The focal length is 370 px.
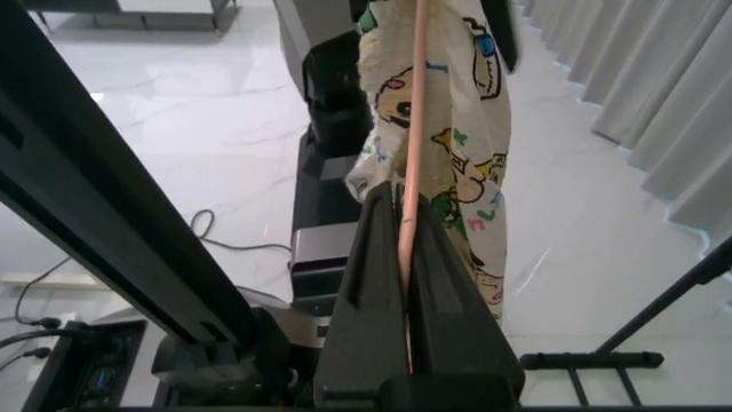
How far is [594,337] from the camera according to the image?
1101 mm

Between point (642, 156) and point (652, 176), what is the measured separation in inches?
5.07

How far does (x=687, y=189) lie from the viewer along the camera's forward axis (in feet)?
4.484

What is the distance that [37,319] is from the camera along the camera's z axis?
44.61 inches

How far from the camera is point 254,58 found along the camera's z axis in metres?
2.203

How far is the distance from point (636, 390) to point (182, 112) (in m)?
2.144

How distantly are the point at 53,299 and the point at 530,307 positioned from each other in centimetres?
155.0

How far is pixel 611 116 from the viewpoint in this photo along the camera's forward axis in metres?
1.687

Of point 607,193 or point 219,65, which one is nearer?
point 607,193

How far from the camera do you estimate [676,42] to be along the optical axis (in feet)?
4.555

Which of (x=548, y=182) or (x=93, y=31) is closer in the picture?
(x=548, y=182)

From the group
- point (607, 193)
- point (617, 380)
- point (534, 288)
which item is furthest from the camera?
point (607, 193)

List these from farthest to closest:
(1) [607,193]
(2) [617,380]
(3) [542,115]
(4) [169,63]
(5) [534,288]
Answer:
(4) [169,63] > (3) [542,115] > (1) [607,193] > (5) [534,288] > (2) [617,380]

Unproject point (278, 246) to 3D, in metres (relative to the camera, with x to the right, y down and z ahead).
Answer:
(-0.293, 0.141, 1.294)

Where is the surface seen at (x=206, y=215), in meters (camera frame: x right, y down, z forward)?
(-0.593, 0.036, 1.402)

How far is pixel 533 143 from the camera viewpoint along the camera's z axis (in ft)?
5.622

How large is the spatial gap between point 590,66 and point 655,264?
1.167 m

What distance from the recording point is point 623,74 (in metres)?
1.580

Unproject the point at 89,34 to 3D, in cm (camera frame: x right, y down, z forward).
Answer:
(-198.3, -125.0, 264.1)

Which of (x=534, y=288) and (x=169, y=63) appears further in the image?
(x=169, y=63)

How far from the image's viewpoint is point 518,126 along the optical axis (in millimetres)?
1797

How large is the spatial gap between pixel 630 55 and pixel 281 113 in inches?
62.25

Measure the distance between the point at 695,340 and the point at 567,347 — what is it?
405mm
